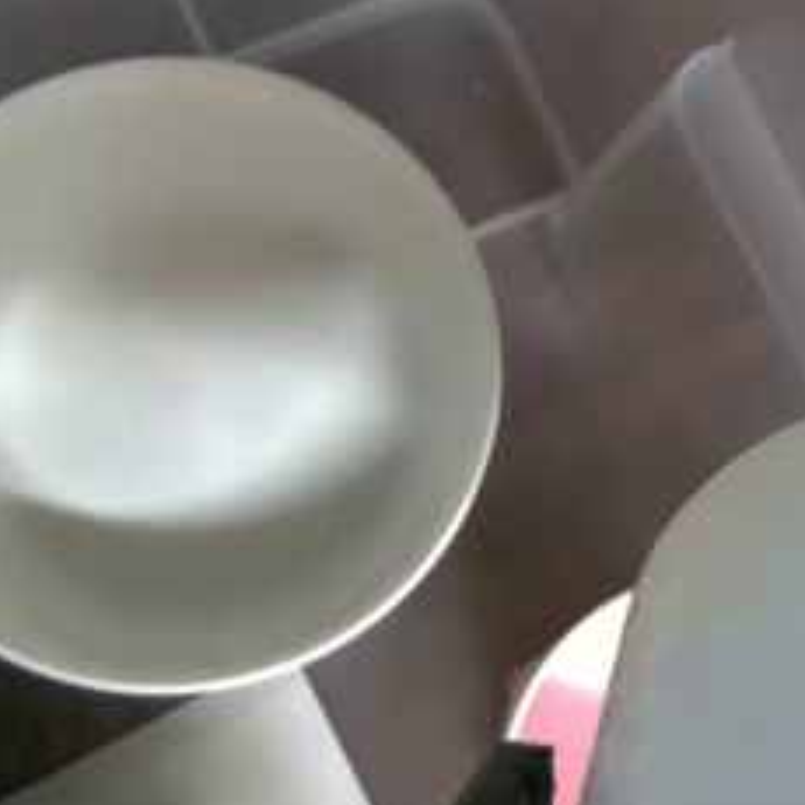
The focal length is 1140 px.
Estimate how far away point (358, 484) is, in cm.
25.7
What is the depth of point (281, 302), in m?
0.26
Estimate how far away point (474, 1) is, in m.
0.30
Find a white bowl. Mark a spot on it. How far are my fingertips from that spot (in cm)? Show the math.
Where the fingertips would meet: pixel (538, 799), depth ≈ 9.5 cm
White bowl: pixel (166, 372), depth ≈ 25.9 cm
Ahead = object depth - fingertip depth = 25.9 - 9.5 = 16.4 cm
Right of the fingertips ≈ -8.6 cm
Down from the fingertips ≈ -3.9 cm
Distance = sqrt(ahead^2 + right^2 + down^2) = sqrt(16.4^2 + (-8.6)^2 + (-3.9)^2) = 18.9 cm
